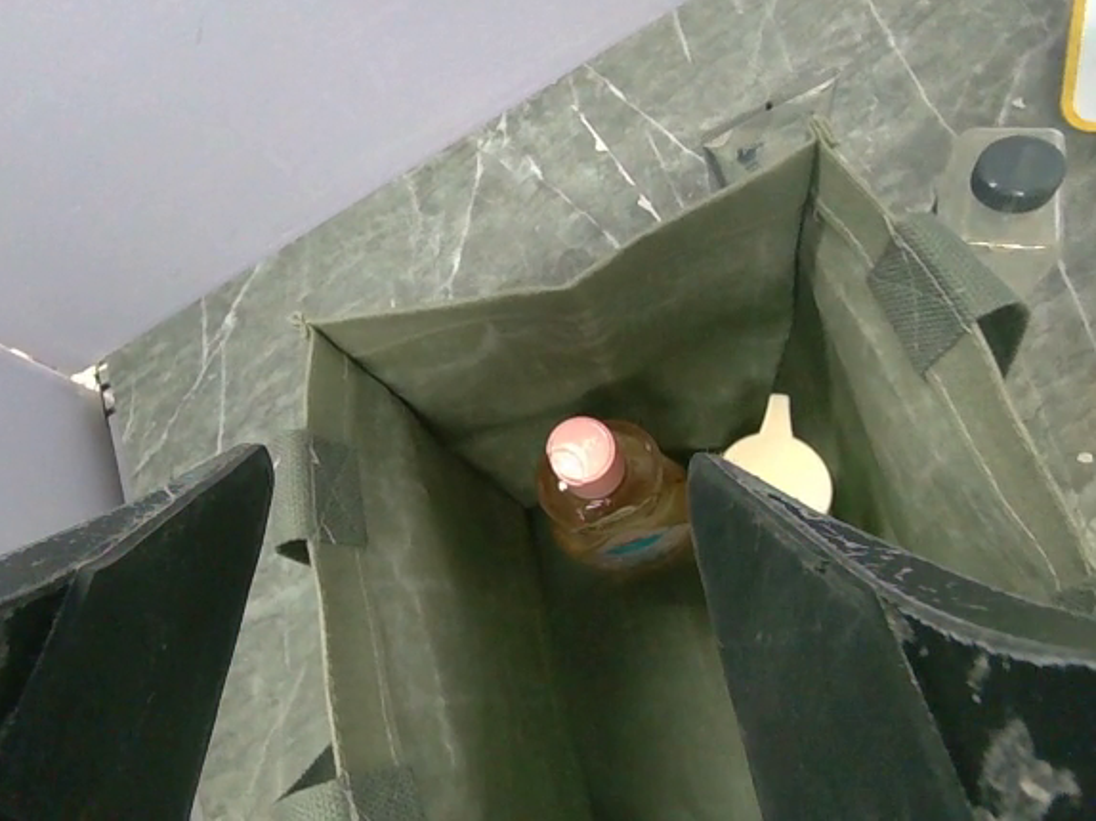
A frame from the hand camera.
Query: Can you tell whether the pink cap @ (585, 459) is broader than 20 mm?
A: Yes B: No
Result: A: Yes
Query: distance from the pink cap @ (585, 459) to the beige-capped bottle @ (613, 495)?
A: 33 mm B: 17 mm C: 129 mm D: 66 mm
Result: A: 33 mm
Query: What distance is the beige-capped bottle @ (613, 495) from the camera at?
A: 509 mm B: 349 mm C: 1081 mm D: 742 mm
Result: B: 349 mm
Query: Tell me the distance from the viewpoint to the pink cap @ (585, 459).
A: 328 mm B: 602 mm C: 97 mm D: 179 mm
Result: A: 328 mm
